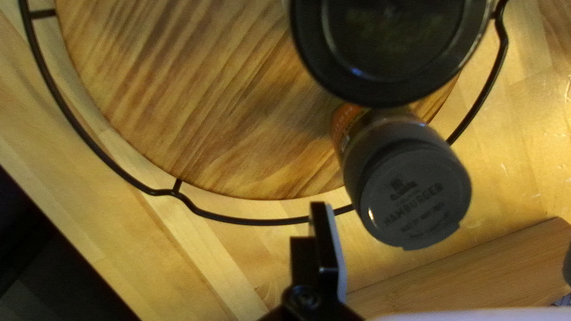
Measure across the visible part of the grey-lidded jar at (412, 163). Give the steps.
True span ~ 3.8 cm
Edge pixels: (348, 192), (449, 147)
Span in pixels = sqrt((449 - 348)**2 + (192 - 147)**2) = 111 px
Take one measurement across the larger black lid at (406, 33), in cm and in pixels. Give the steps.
True span ~ 5.1 cm
Edge pixels: (293, 33), (481, 33)
Span in pixels = 481 - 293 = 188 px
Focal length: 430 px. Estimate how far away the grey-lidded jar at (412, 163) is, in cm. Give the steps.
Distance = focal length * true span / span in pixels = 430 * 3.8 / 111 = 14.7 cm
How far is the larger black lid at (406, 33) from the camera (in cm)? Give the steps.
Distance = focal length * true span / span in pixels = 430 * 5.1 / 188 = 11.7 cm
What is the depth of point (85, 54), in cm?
23.8
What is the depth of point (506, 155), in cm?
29.8
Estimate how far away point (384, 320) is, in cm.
8.1
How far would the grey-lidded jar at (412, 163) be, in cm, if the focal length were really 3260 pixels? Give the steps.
Distance = focal length * true span / span in pixels = 3260 * 3.8 / 111 = 111.6 cm
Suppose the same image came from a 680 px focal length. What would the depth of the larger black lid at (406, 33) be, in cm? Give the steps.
Distance = focal length * true span / span in pixels = 680 * 5.1 / 188 = 18.4 cm
